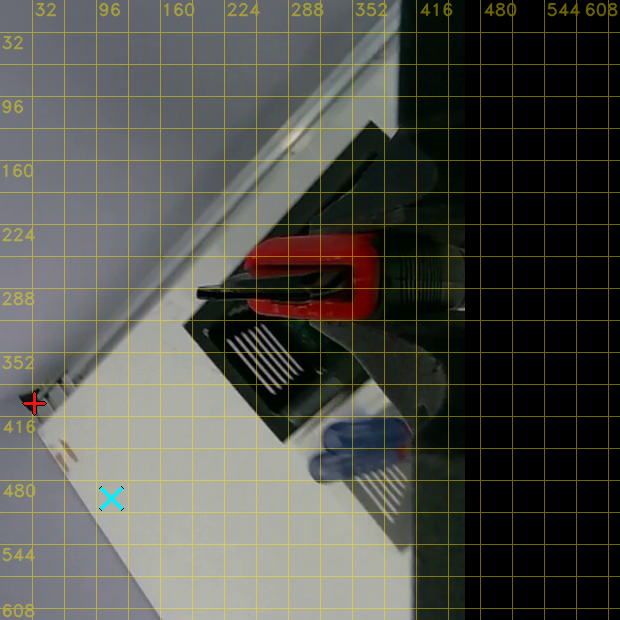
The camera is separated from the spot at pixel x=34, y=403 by sixty-six centimetres.
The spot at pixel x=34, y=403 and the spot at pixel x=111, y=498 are fifteen centimetres apart.
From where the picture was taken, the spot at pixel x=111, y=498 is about sixty centimetres away.
